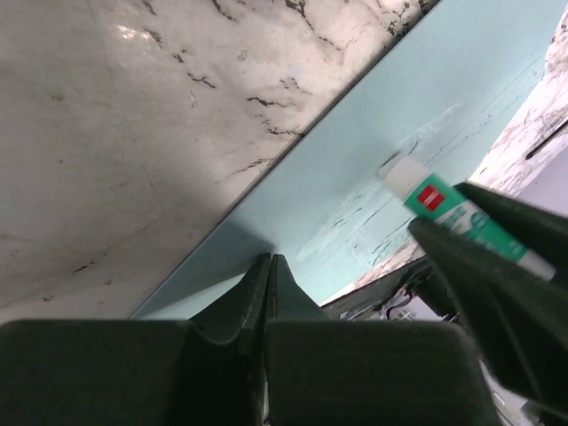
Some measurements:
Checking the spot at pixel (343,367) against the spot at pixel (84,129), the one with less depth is the spot at pixel (343,367).
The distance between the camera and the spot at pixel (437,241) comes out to 14 cm.
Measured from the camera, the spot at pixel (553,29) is 17 cm away.
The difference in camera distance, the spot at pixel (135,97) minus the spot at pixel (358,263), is -19 cm.
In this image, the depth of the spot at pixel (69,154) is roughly 6 cm.
